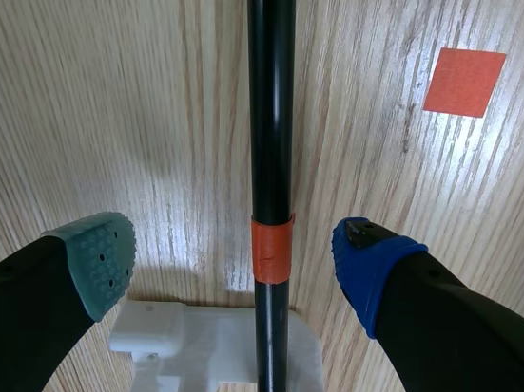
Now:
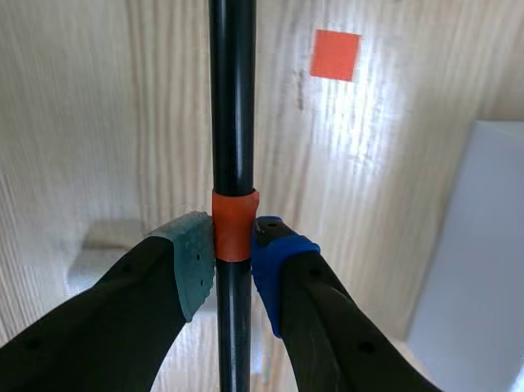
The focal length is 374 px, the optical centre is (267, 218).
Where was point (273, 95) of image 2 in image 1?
[368, 134]
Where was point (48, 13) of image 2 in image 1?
[83, 35]
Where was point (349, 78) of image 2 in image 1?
[479, 112]
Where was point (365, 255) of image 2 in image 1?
hidden
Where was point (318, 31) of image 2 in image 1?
[443, 50]
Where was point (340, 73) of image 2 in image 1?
[467, 106]
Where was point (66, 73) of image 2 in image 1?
[106, 107]
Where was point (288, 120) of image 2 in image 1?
[385, 165]
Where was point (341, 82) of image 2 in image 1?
[467, 117]
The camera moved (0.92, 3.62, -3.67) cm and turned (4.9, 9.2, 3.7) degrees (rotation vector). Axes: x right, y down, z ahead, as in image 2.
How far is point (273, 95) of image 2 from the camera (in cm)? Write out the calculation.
Match in image 1: (368, 134)
Lens distortion: small
Without the rotation = (368, 134) rotated by (-4.9, -9.2, -3.7) degrees = (300, 165)
Parallax in y = 165 − 95 = 70 px
Pixels from centre = 165 − 218 = -53 px
Depth = (focal length × move down − pixels from centre × move ahead) ÷ parallax = (374 × 3.62 − (-53) × (-3.67)) ÷ 70 = (1353.88 − 194.51) ÷ 70 = 1159.37 ÷ 70 = 16.6 cm
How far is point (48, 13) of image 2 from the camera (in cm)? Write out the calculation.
Match in image 1: (83, 35)
Lens distortion: small
Without the rotation = (83, 35) rotated by (-4.9, -9.2, -3.7) degrees = (-1, 72)
Parallax in y = 72 − 13 = 59 px
Pixels from centre = 72 − 218 = -146 px
Depth = (focal length × move down − pixels from centre × move ahead) ÷ parallax = (374 × 3.62 − (-146) × (-3.67)) ÷ 59 = (1353.88 − 535.82) ÷ 59 = 818.06 ÷ 59 = 13.9 cm
